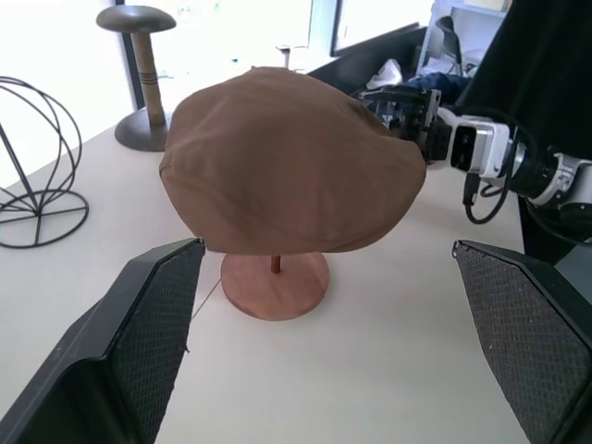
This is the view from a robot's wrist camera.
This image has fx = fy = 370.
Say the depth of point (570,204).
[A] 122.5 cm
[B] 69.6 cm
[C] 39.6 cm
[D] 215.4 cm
C
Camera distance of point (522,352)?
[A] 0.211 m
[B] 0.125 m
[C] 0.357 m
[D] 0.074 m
D
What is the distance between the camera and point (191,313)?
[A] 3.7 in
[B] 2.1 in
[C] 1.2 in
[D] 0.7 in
A
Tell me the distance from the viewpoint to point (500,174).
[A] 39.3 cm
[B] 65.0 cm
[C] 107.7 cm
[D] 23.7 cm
A
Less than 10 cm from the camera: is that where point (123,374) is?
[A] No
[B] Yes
B
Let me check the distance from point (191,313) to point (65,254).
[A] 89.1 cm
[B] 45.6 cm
B
